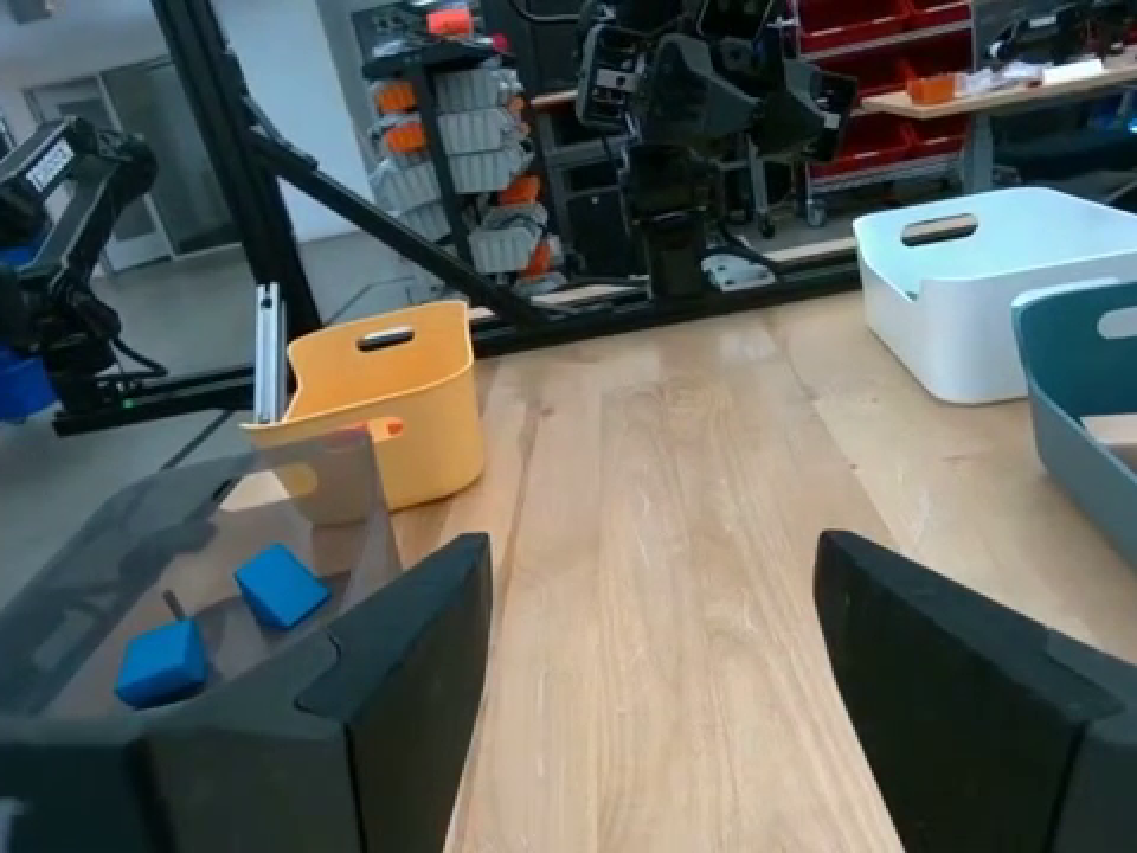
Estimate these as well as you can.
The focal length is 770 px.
**Please report the distance between the lens and the blue bar block at (285, 593). Give it in mm.**
~380 mm

**Find the true width of the blue bar block at (285, 593). Give it in mm.**
~40 mm

